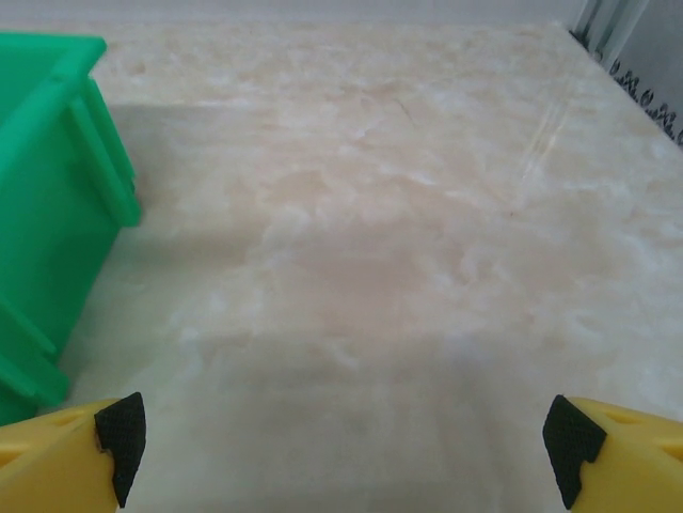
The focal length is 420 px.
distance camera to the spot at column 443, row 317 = 18.7 cm
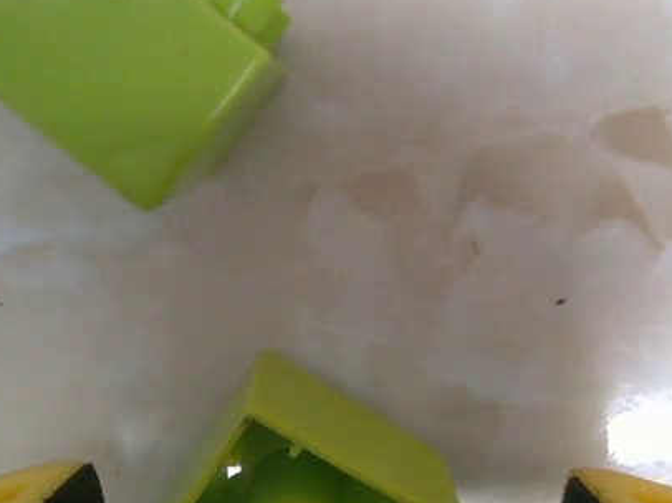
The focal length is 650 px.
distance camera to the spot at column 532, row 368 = 9.9 cm
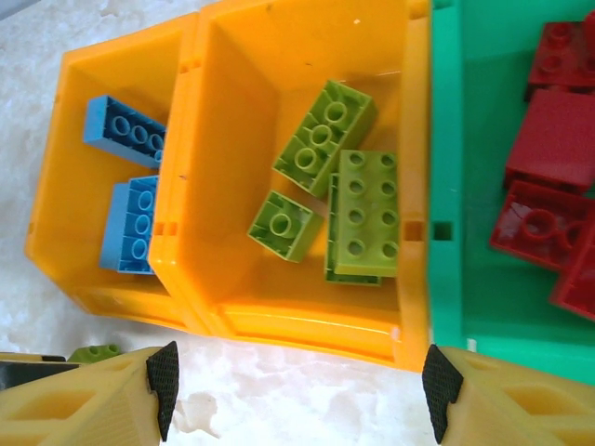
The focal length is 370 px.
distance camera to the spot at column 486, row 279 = 18.1 cm
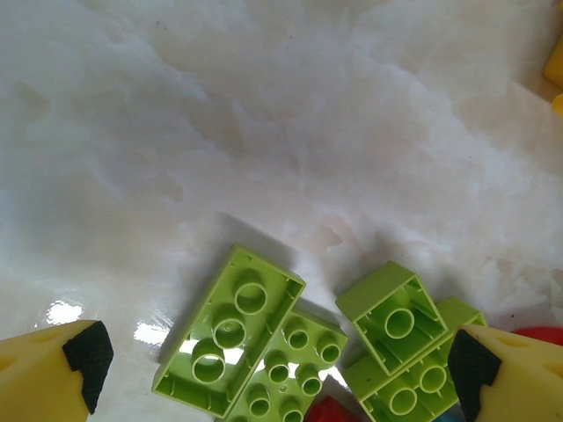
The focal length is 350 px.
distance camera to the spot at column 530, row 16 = 15.3 cm
